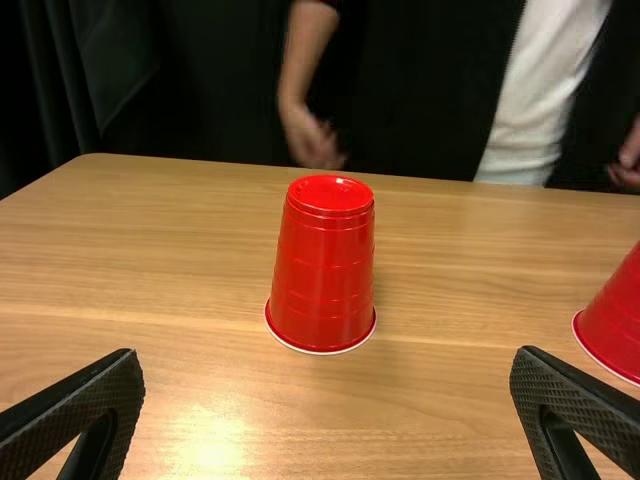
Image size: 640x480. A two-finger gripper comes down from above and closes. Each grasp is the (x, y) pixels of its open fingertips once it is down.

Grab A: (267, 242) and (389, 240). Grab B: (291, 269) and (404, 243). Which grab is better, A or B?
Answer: A

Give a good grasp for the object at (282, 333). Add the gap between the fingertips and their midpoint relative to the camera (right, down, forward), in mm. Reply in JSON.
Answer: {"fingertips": [[266, 230], [387, 240]], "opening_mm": 87, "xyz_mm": [2, -2, 281]}

